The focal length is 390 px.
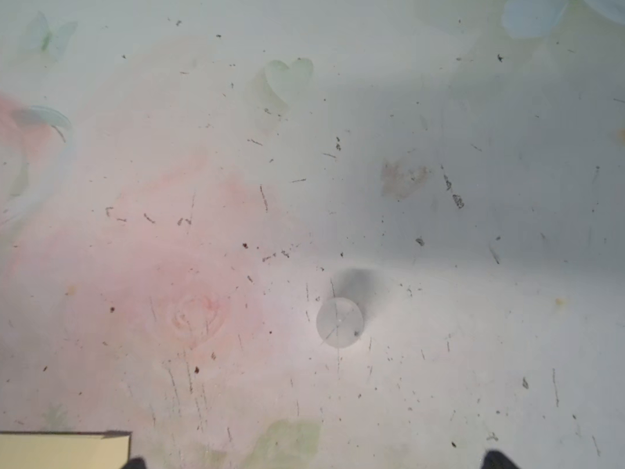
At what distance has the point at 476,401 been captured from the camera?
212mm

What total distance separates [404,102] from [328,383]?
0.561ft

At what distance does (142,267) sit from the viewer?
10.08 inches

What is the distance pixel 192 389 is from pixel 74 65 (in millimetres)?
243

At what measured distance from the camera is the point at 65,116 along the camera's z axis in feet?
0.958

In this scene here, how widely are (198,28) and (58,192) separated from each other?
0.150m

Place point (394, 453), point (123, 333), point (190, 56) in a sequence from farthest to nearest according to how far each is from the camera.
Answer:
point (190, 56)
point (123, 333)
point (394, 453)

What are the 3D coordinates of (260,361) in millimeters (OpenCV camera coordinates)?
(-31, 72, 232)

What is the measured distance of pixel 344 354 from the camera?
0.227 meters

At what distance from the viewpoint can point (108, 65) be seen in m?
0.297

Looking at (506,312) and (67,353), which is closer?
(506,312)

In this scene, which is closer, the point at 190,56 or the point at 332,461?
the point at 332,461

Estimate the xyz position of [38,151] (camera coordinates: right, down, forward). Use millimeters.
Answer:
(-201, -56, 288)

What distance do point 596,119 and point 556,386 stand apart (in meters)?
0.148

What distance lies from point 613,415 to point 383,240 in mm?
146

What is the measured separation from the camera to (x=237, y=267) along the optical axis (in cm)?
24.7

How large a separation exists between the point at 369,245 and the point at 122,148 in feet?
0.608

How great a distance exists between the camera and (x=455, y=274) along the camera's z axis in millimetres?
229

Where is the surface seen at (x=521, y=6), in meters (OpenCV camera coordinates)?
(0.136, -0.137, 0.261)

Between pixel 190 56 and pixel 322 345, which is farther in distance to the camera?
pixel 190 56

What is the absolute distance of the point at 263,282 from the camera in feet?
0.797

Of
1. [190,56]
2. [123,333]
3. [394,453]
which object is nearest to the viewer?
[394,453]

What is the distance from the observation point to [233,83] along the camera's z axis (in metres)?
0.278
